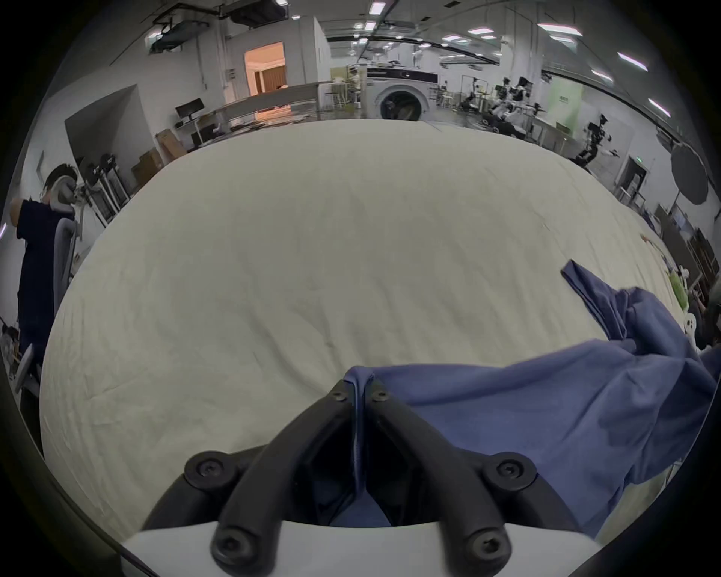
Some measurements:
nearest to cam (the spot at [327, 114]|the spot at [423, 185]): the spot at [423, 185]
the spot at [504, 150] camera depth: 16.0 inches
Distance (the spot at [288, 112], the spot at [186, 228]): 252.8 inches
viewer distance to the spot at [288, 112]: 166.4 inches
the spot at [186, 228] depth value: 8.4 inches
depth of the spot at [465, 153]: 13.5 inches
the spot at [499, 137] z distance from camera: 20.4 inches
